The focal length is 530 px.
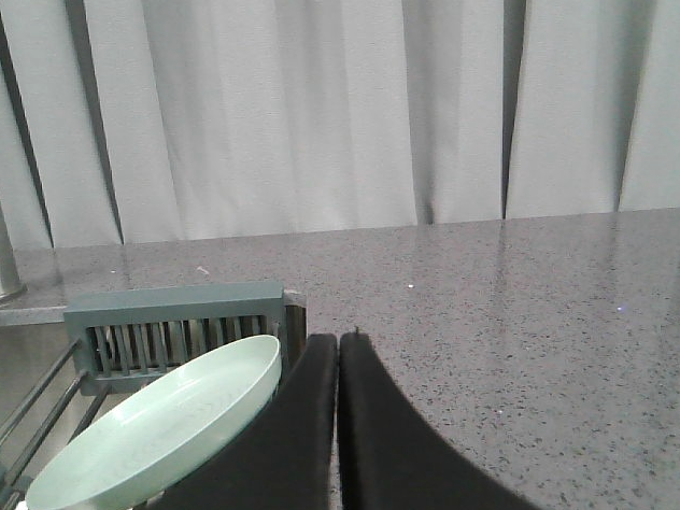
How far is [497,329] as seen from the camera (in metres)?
0.38

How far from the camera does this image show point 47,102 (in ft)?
1.92

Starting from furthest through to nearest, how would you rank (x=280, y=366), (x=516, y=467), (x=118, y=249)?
(x=118, y=249)
(x=280, y=366)
(x=516, y=467)

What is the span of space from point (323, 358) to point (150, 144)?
1.893ft

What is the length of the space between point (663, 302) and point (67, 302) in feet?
1.69

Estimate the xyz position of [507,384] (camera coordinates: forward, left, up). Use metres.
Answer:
(0.321, -0.099, -0.077)

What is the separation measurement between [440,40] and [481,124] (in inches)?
4.24

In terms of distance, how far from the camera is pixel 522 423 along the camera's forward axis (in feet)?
0.94

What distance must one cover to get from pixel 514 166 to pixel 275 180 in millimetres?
290

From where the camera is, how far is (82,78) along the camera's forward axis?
583 mm

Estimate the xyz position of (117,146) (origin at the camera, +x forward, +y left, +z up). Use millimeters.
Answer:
(610, 255, 124)

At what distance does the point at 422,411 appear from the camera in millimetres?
306

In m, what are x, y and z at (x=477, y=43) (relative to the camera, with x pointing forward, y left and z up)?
(0.589, -0.152, 0.235)

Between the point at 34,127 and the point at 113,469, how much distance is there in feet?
1.35

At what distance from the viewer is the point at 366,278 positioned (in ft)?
1.64

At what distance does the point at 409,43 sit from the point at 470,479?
2.035 ft

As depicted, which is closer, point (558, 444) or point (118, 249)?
point (558, 444)

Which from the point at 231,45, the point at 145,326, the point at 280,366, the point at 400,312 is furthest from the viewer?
the point at 231,45

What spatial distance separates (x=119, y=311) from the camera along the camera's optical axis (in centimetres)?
47.3

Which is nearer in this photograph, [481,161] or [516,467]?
[516,467]

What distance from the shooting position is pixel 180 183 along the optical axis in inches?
25.39

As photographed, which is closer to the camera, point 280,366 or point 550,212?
point 280,366

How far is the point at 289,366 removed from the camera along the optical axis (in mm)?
429
